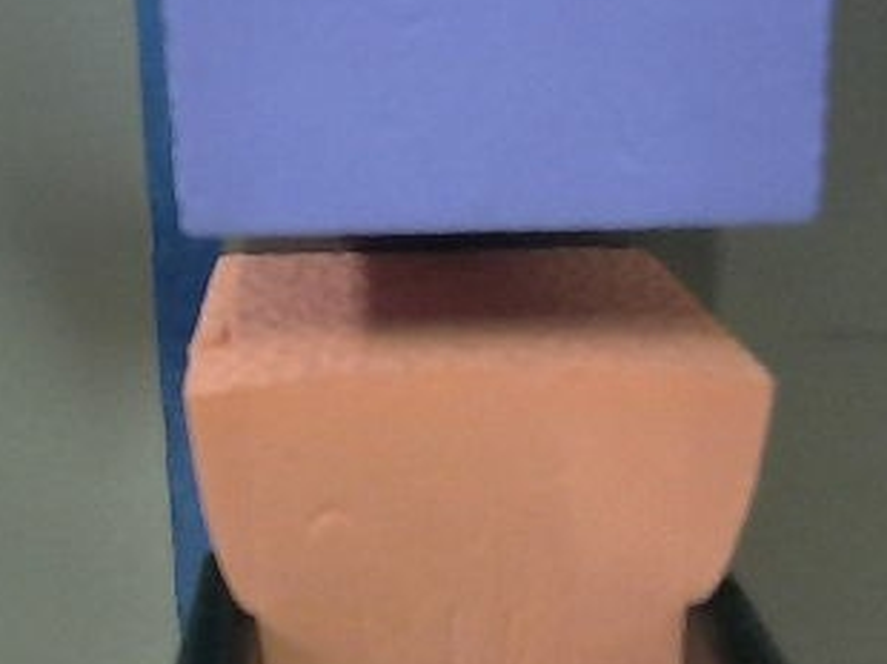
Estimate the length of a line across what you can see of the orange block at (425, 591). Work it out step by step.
Physical size ≈ 4.9 cm
Endpoints: (240, 595), (714, 585)
Size in the image = √((714 - 240)² + (595 - 585)²) = 474 px
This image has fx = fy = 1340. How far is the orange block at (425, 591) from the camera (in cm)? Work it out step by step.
Depth = focal length · physical size / size in the image = 1340 · 4.9 / 474 = 13.9 cm
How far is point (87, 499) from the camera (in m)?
0.20
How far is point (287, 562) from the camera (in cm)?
13.7
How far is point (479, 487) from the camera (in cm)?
13.5
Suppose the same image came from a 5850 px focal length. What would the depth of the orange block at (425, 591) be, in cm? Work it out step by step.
Depth = focal length · physical size / size in the image = 5850 · 4.9 / 474 = 60.5 cm
